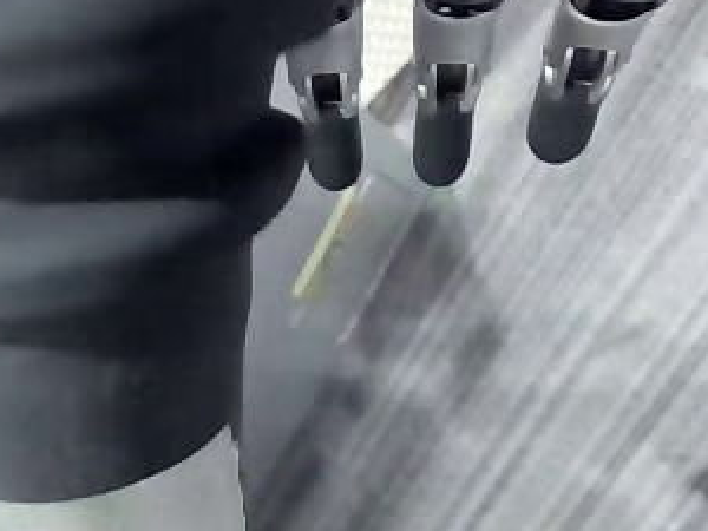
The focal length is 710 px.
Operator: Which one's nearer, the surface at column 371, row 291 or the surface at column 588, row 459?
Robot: surface at column 588, row 459
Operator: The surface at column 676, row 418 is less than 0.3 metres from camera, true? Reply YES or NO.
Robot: NO
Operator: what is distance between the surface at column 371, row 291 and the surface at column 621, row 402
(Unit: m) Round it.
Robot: 0.24
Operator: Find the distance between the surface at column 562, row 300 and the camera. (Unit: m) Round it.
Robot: 0.59
